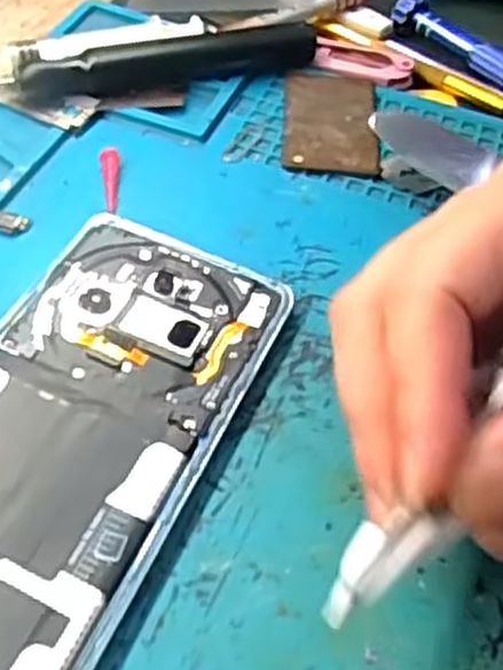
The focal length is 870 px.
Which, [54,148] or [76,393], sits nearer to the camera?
[76,393]

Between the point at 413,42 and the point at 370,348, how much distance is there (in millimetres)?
222

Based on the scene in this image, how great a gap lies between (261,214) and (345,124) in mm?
62

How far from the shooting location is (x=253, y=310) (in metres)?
0.27

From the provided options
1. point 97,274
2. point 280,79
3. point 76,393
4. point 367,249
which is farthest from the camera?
point 280,79

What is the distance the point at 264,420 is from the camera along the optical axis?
0.25m

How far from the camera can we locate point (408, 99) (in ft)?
1.16

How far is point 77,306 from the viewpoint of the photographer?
0.26 m

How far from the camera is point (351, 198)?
1.035 ft

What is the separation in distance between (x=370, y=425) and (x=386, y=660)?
0.06 meters

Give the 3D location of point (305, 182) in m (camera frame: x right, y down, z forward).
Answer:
(0.020, -0.056, 0.317)

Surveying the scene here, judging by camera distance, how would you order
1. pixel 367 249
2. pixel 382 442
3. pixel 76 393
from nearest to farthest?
pixel 382 442
pixel 76 393
pixel 367 249

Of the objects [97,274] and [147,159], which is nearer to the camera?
[97,274]

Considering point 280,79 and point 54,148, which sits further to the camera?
point 280,79

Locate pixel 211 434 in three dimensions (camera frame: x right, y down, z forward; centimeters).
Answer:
(-1.1, 2.6, 24.0)

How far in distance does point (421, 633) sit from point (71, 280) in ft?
0.45

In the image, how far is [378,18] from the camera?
0.38 m

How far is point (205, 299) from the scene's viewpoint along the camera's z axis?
268mm

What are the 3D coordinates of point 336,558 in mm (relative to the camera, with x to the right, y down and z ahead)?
(21, 55, 229)

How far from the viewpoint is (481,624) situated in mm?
222

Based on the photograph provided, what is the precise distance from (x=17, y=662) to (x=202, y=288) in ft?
0.38

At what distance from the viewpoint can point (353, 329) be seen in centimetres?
21.1

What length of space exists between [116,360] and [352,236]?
9.8 cm
